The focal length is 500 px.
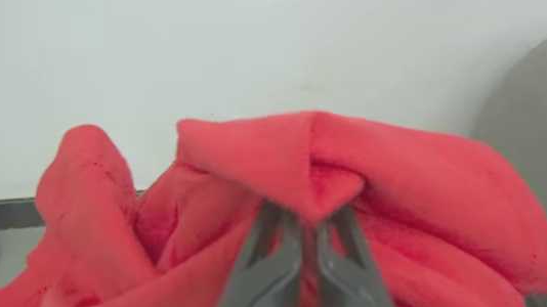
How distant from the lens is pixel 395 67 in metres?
0.653

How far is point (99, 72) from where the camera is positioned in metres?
0.585

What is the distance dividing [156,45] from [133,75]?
46mm

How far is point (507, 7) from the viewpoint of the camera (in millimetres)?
627

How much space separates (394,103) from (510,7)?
0.620 ft

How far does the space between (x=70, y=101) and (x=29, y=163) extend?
107mm

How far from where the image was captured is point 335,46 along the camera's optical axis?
2.036ft

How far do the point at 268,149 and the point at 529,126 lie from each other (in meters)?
0.566

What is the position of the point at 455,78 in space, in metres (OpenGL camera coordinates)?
(0.251, 0.104, -0.681)

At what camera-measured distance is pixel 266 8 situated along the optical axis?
576 millimetres

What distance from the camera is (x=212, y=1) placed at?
560mm

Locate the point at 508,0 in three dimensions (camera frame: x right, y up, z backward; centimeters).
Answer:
(29.7, 19.3, -62.0)

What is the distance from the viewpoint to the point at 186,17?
567mm

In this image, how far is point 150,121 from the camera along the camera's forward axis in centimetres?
63.8

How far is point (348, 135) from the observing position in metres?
0.116

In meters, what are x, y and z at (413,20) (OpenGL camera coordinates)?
(0.173, 0.164, -0.616)
